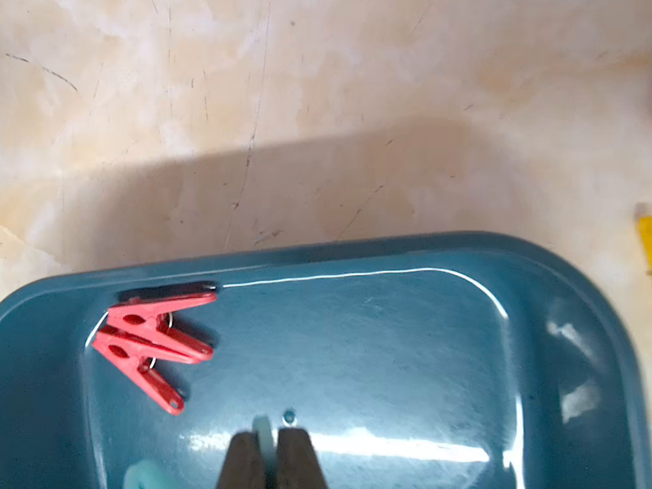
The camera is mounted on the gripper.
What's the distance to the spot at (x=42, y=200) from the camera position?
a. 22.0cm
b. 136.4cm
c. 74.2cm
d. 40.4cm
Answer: a
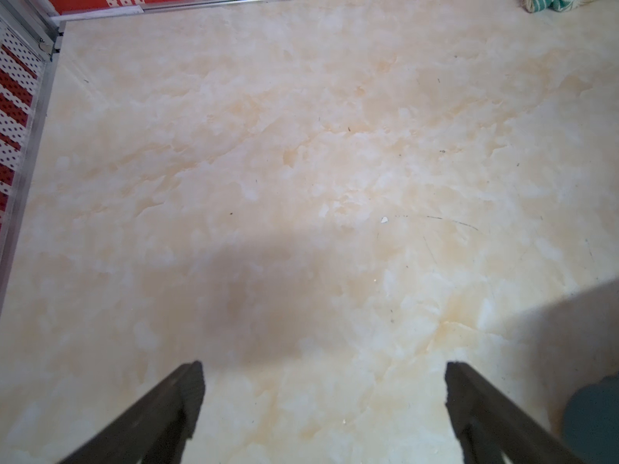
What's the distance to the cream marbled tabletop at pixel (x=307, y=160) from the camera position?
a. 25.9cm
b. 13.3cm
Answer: a
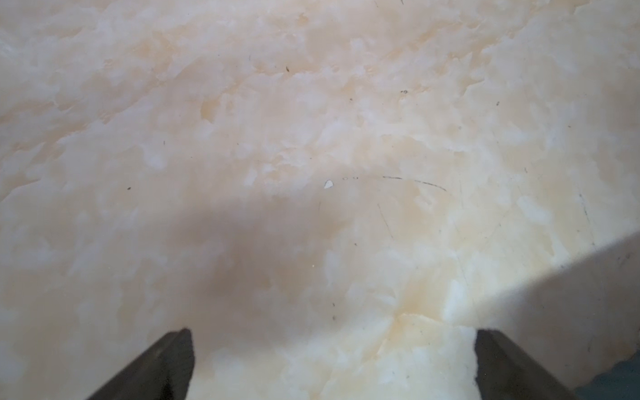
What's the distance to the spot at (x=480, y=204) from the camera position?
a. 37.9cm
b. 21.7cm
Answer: b
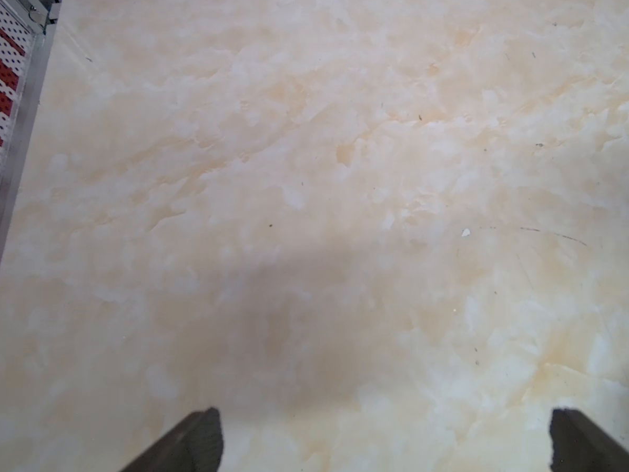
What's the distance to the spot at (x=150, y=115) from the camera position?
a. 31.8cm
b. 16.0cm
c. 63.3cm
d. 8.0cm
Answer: a
